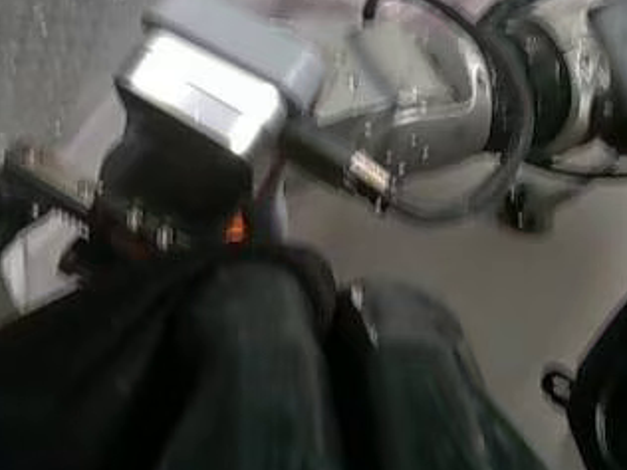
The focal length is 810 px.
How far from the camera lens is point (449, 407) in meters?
0.069

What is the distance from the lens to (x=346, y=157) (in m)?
0.222

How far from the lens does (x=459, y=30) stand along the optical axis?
0.336 m

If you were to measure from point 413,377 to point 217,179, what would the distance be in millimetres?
146

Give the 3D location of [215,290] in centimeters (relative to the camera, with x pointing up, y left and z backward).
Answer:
(-0.6, 1.0, -8.2)

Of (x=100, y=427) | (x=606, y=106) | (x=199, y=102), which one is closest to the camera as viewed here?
(x=100, y=427)

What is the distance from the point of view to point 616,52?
1.108 ft

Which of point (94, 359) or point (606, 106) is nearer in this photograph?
point (94, 359)

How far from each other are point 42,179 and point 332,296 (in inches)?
5.96

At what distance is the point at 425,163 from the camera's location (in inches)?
12.41

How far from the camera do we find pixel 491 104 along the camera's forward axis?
31.9 centimetres

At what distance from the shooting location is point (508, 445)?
0.226ft

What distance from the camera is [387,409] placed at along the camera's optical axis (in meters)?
0.069

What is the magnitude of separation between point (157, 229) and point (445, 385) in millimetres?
154

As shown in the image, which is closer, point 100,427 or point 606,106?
point 100,427

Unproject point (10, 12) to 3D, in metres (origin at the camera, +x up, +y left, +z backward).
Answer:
(0.059, 0.080, -0.204)

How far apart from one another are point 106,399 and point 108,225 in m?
0.147

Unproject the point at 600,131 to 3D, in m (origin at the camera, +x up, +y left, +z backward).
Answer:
(0.044, -0.121, -0.350)

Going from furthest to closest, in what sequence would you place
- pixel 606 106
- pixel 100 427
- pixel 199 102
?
pixel 606 106, pixel 199 102, pixel 100 427

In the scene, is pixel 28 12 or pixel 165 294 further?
pixel 28 12

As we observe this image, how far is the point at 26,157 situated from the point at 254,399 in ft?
0.570

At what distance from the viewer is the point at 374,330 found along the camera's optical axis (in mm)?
80
